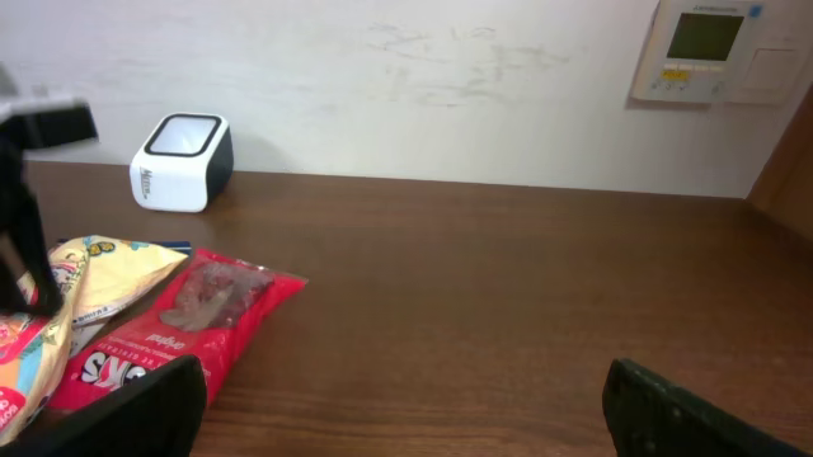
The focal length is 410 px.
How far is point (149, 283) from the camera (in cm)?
32.1
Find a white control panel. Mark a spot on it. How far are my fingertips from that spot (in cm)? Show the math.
Where the fingertips would meet: at (401, 378), depth ≈ 9.5 cm
White control panel: at (708, 50), depth ≈ 54.4 cm
Forward = object depth − fingertip depth = 54.4 − 9.5 = 44.9 cm
Right of the fingertips ≈ 40.8 cm
Down from the fingertips ≈ -27.1 cm
Straight-line distance = √(forward² + right² + down²) = √(44.9² + 40.8² + (-27.1)²) = 66.4 cm
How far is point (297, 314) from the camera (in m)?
0.36
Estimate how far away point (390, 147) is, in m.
0.61
